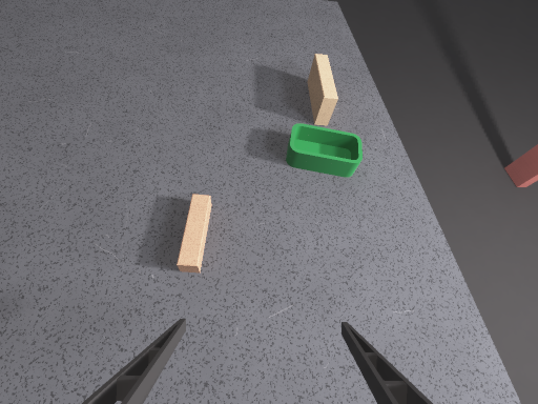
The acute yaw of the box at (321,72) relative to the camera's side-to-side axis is 88°.
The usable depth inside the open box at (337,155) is 2.1 cm.
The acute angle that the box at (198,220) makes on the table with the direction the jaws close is 89°.
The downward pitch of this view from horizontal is 58°.
